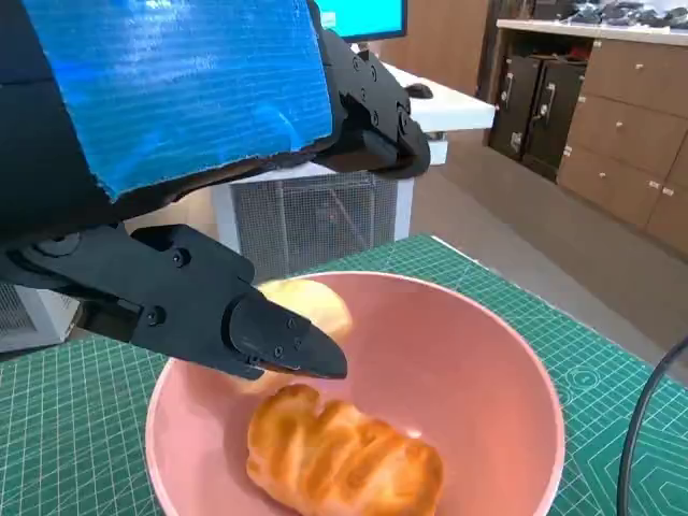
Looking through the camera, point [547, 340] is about 36.8 cm away.
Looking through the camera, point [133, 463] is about 27.3 cm away.
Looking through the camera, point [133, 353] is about 36.3 cm away.
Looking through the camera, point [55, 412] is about 30.7 cm away.
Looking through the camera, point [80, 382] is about 33.3 cm away.
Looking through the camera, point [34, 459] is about 27.5 cm away.
